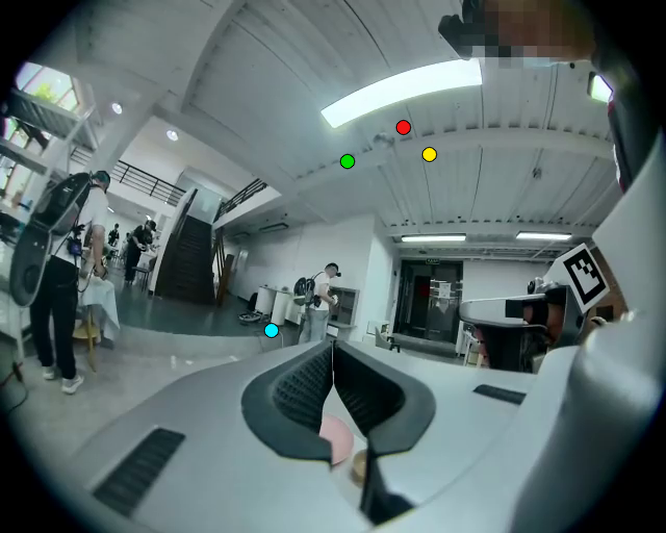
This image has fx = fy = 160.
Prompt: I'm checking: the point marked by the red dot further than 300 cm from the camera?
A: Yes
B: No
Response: B: No

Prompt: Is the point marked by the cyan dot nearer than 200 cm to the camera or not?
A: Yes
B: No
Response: B: No

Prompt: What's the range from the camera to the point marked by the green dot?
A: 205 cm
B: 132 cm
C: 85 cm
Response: A: 205 cm

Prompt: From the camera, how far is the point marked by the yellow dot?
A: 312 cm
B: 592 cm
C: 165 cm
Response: C: 165 cm

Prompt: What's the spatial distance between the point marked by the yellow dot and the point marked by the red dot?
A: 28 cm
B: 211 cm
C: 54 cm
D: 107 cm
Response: C: 54 cm

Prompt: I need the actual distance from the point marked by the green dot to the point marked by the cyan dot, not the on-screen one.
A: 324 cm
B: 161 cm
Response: A: 324 cm

